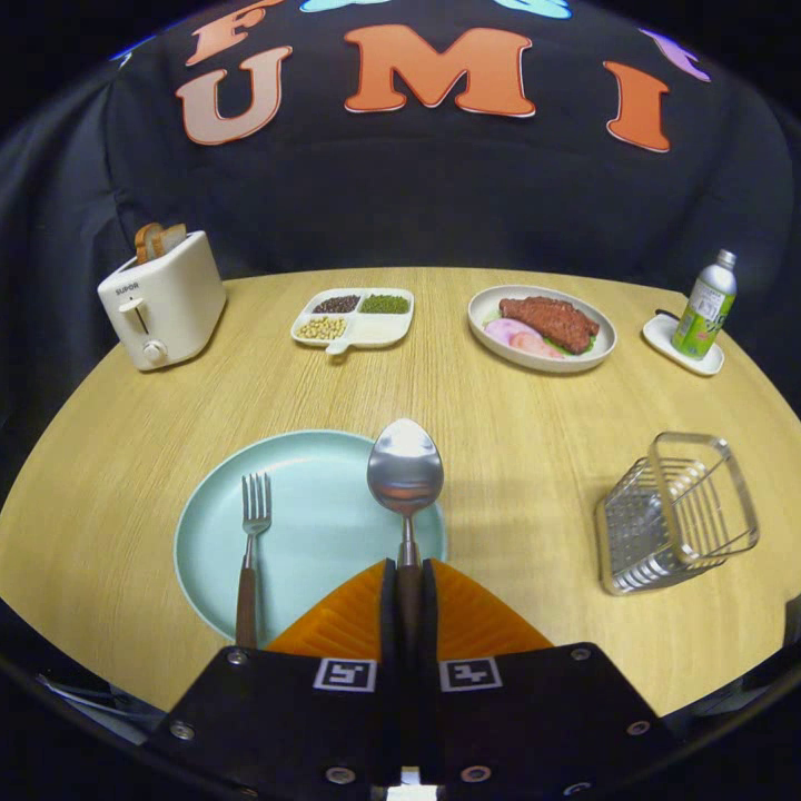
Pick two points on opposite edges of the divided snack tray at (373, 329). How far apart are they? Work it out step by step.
Real size: about 16.3 cm
Edges: (293, 323), (412, 316)
Apparent size = sqrt((412 - 293)^2 + (323 - 316)^2) = 119 px
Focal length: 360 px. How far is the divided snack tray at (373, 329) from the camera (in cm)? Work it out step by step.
Distance from the camera = focal length * real size / apparent size = 360 * 16.3 / 119 = 49.3 cm
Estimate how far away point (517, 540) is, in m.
0.251
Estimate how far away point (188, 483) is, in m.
0.286
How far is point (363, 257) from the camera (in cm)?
69.6
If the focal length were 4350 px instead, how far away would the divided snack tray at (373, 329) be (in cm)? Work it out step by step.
Distance from the camera = focal length * real size / apparent size = 4350 * 16.3 / 119 = 595.8 cm
